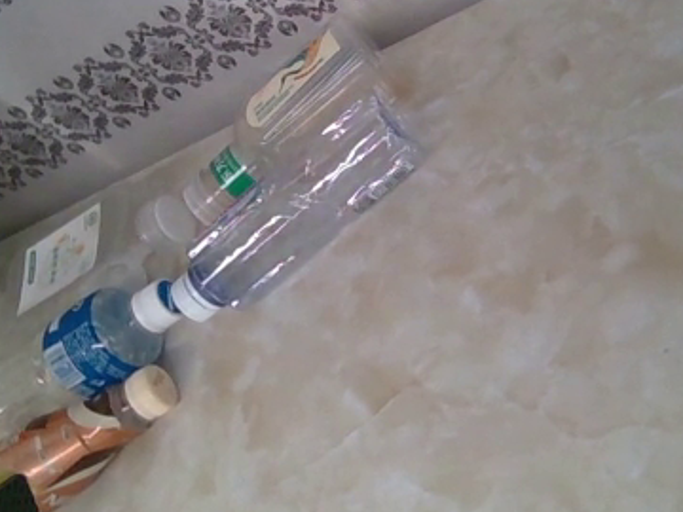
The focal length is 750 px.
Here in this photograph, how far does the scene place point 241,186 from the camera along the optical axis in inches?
19.52

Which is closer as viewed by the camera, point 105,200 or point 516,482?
point 516,482

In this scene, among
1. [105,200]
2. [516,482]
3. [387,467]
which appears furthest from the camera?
[105,200]

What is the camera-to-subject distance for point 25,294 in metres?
0.58

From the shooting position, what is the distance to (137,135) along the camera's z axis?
64.2cm

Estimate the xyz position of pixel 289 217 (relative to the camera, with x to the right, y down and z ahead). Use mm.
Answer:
(-30, -23, 443)

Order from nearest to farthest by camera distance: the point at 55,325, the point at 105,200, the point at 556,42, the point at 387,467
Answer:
the point at 387,467 < the point at 556,42 < the point at 55,325 < the point at 105,200

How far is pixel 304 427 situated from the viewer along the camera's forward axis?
1.393 feet

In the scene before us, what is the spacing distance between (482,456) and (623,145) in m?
0.17

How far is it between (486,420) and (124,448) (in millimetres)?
271

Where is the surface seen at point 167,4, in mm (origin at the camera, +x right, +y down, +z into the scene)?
(-120, -174, 520)

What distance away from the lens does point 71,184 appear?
27.81 inches

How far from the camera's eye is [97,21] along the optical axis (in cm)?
53.7

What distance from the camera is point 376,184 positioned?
448 millimetres

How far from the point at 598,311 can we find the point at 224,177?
261 millimetres

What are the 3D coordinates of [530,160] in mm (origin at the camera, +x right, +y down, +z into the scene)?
(104, -53, 404)

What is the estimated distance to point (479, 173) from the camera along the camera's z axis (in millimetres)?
422

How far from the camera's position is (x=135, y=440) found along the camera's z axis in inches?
20.14

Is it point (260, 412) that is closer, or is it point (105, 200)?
point (260, 412)

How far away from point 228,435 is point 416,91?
24.6 centimetres

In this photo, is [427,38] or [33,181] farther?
[33,181]

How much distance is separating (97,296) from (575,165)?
1.039 feet

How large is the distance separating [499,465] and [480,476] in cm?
1.1
